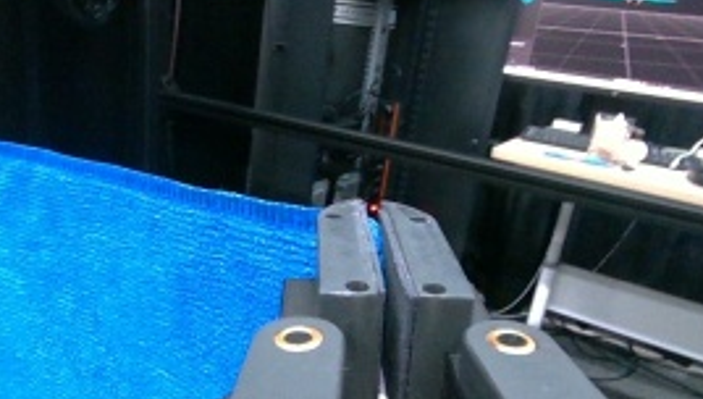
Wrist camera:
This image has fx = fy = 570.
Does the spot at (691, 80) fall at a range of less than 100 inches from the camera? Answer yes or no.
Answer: Yes
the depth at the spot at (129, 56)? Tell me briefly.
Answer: From where the picture was taken, the spot at (129, 56) is about 152 centimeters away.
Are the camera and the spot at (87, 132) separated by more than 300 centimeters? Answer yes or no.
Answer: No
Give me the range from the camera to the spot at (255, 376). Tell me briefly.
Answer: The spot at (255, 376) lies at roughly 6 centimeters from the camera.
